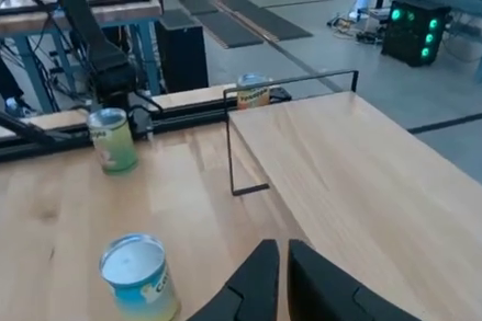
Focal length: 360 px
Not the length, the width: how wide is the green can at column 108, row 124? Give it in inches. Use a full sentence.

The green can at column 108, row 124 has a width of 2.5 inches.

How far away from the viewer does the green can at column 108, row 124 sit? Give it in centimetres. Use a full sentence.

The range from the camera to the green can at column 108, row 124 is 59.1 centimetres.

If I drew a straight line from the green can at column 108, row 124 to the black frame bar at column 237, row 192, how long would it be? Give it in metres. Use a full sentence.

Taking depth into account, the green can at column 108, row 124 and the black frame bar at column 237, row 192 are 0.244 metres apart.

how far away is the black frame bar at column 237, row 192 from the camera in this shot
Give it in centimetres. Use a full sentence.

Relative to the camera, the black frame bar at column 237, row 192 sits at a depth of 59.4 centimetres.

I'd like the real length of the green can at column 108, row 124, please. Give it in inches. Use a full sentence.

The overall length of the green can at column 108, row 124 works out to 4.5 inches.

